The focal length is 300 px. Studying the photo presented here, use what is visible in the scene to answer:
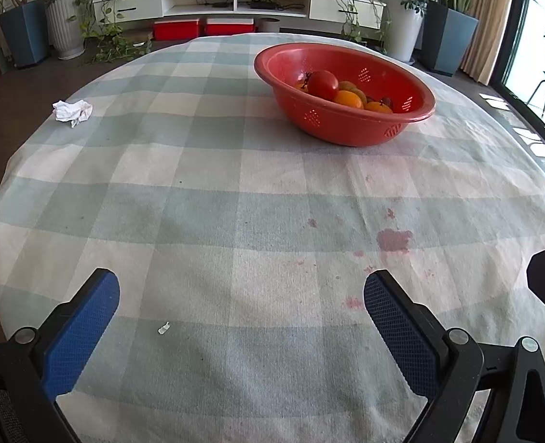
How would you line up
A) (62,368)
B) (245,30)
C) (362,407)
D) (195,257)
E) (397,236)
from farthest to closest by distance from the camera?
(245,30), (397,236), (195,257), (362,407), (62,368)

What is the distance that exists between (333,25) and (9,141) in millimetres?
2321

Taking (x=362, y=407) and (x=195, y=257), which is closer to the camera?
(x=362, y=407)

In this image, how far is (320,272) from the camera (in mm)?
193

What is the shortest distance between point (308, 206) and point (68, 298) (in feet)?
0.605

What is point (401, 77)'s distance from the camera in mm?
309

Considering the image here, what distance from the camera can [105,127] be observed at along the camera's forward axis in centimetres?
27.0

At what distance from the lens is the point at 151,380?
0.134 meters

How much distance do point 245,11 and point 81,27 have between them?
1.167 metres

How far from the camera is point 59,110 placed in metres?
0.247

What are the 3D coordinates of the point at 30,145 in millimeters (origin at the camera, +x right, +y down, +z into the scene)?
(-261, -75, 238)

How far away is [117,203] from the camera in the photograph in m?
0.210

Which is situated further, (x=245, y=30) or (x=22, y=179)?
(x=245, y=30)

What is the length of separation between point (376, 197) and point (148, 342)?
0.665 ft

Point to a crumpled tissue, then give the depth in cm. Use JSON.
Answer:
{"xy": [72, 111], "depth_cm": 26.1}

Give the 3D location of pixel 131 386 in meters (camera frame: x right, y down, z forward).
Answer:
(-0.071, 0.091, 0.129)

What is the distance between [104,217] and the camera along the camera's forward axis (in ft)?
0.655

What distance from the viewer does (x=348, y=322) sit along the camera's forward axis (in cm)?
17.1
